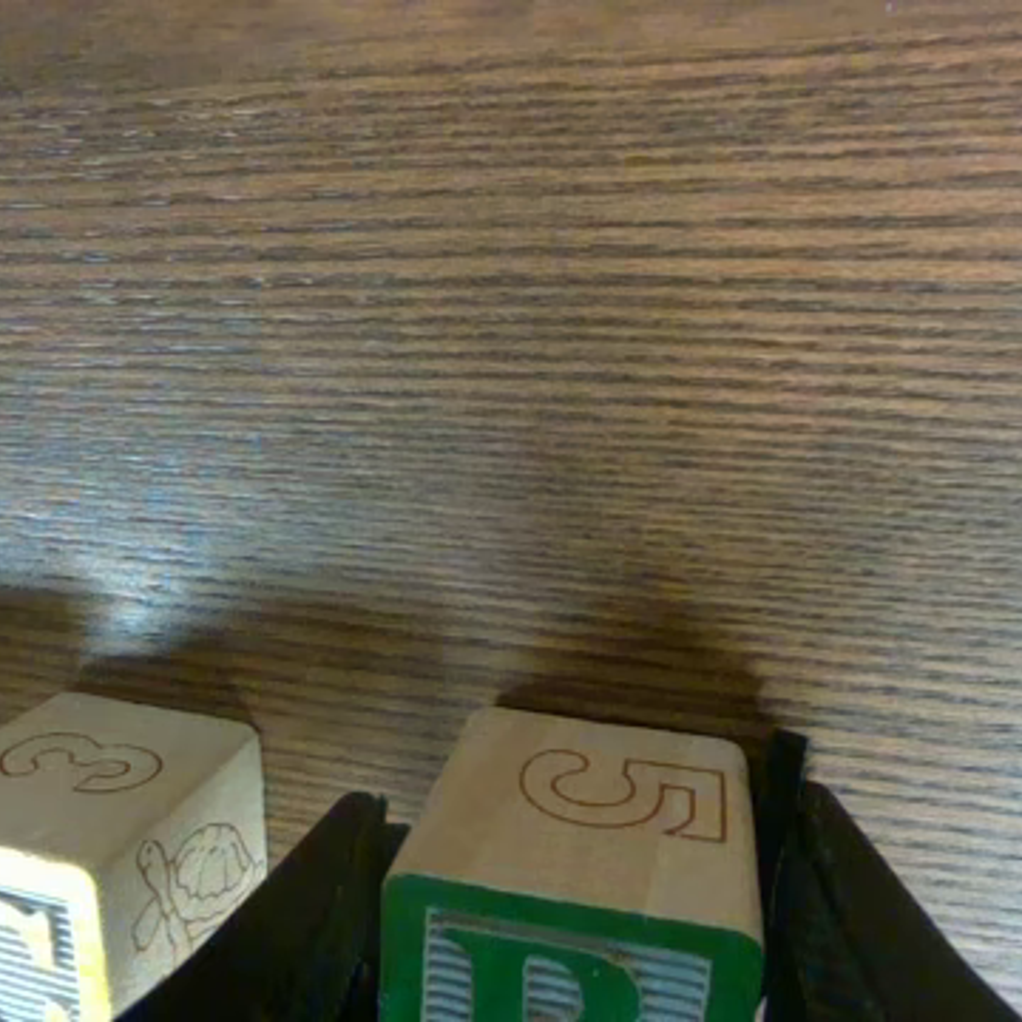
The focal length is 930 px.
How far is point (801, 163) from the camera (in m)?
0.083
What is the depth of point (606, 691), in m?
0.100
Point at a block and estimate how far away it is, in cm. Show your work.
Pixel: (574, 881)
Edges: (396, 865), (756, 865)
Size in the image = 756 - 396 = 360 px
Real size: about 3.1 cm
Distance from the camera = focal length * real size / size in the image = 930 * 3.1 / 360 = 8.0 cm
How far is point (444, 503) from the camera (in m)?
0.100
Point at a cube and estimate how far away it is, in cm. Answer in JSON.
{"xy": [63, 855], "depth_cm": 8.7}
